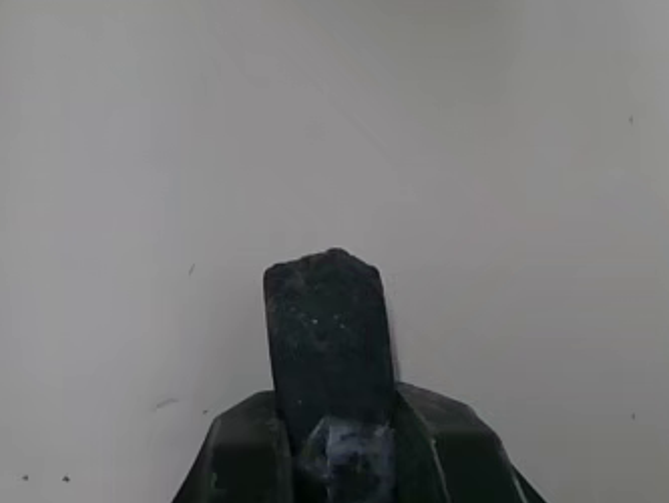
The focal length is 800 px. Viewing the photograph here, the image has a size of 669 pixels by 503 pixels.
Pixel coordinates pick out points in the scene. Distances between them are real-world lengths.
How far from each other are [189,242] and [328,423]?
0.035m

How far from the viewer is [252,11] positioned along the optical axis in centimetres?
12.0

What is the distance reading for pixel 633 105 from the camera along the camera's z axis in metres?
0.120

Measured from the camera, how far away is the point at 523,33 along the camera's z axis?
0.122m

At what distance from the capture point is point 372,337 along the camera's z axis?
3.66 inches

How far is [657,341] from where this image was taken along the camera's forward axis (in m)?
0.110

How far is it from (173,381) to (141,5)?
56mm

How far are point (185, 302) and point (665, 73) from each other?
7.7 cm

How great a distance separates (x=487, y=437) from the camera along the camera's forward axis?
0.077 meters

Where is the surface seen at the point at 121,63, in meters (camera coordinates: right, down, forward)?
(-0.031, -0.027, 0.116)

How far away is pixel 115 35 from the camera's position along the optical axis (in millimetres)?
117

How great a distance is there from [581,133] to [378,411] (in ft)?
0.178

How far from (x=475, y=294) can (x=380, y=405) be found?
0.027 metres

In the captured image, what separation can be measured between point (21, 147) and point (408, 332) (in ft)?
0.199

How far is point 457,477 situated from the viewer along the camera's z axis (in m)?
0.072

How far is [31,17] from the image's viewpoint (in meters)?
0.117

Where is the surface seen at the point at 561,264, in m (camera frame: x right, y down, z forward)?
(0.031, 0.002, 0.112)

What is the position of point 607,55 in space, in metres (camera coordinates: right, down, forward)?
(0.039, -0.028, 0.122)
